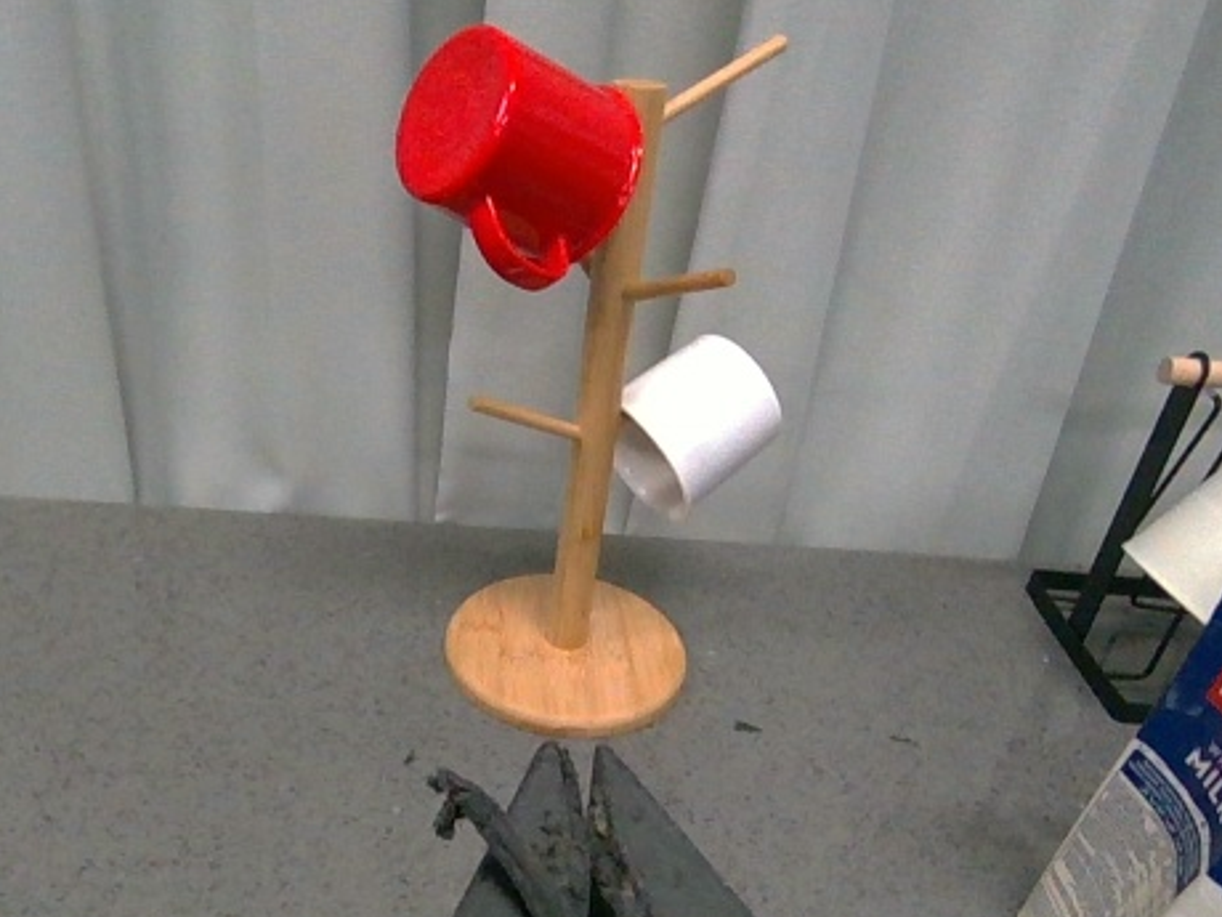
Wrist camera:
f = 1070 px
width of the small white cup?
2.5 inches
